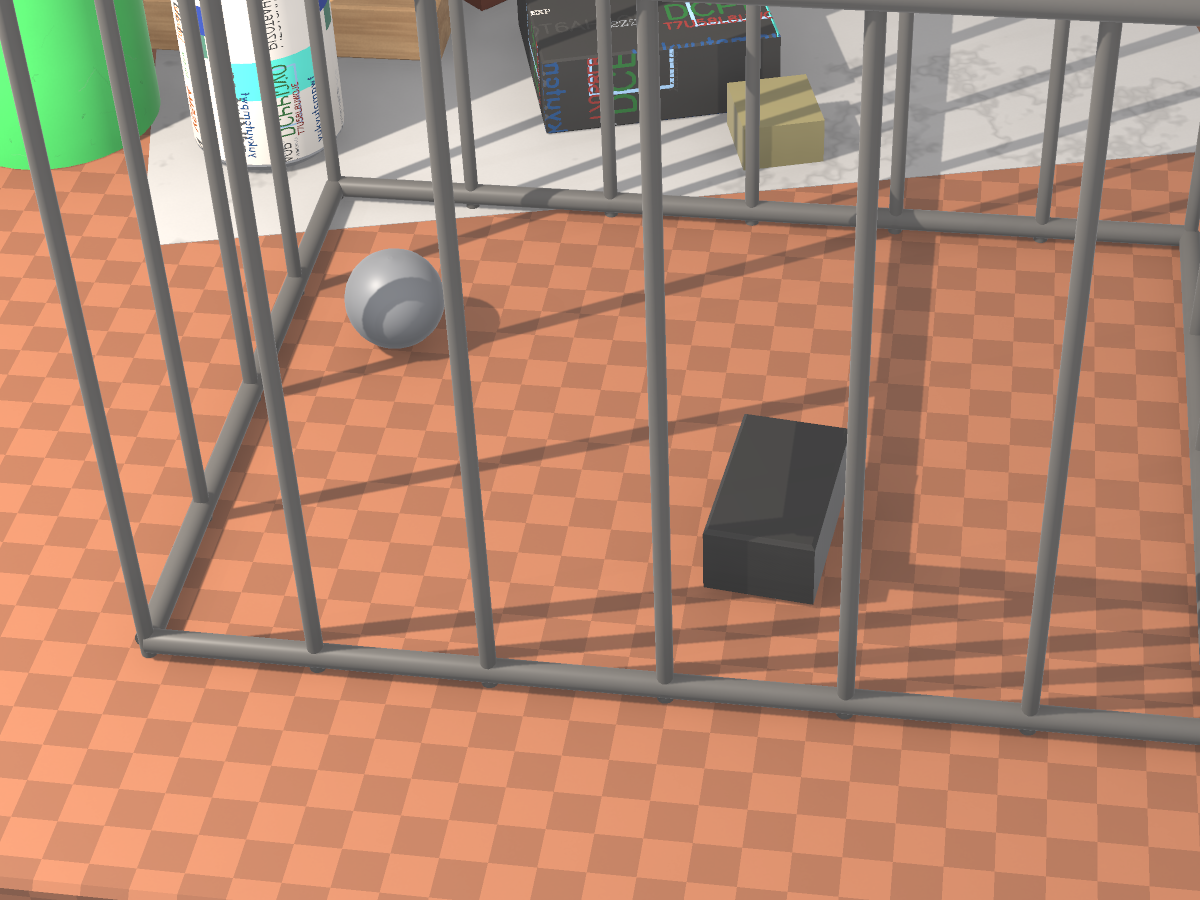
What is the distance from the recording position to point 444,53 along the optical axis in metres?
0.883

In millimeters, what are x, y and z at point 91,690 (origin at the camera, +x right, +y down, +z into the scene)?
(-137, 65, 643)

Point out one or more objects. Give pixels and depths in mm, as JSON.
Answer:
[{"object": "ball", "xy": [394, 298], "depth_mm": 729}]

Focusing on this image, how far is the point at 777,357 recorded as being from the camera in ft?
2.430

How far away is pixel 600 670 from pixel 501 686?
2.8 centimetres

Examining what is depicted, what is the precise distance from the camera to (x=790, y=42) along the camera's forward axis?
0.880 meters

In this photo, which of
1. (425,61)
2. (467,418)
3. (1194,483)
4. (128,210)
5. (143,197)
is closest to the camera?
(425,61)

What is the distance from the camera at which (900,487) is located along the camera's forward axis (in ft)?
2.273

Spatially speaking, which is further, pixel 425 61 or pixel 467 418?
pixel 467 418

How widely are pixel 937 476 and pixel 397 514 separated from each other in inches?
6.20

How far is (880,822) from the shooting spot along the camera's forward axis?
0.598m

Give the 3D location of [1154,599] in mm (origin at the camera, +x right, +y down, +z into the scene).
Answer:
(152, 41, 654)

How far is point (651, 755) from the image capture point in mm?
618

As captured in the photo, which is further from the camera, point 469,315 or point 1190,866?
point 469,315

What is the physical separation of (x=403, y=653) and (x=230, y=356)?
0.507 ft

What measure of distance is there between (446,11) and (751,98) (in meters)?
0.168

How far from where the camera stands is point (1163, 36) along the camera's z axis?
874mm

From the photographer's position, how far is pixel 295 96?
0.810 metres
